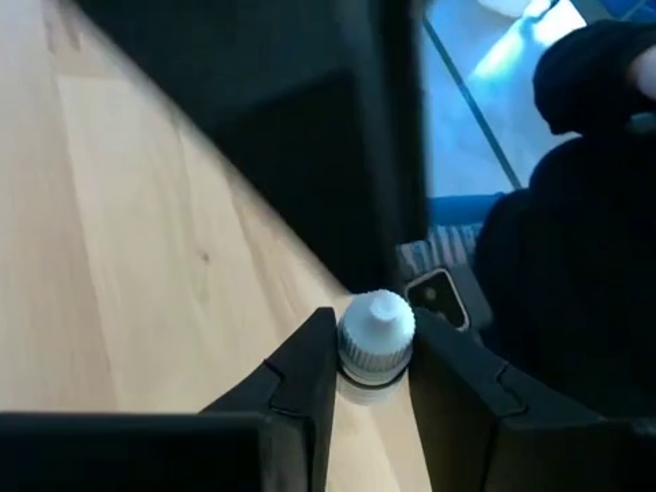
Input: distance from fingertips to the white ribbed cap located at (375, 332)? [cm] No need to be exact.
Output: That's about 2 centimeters.
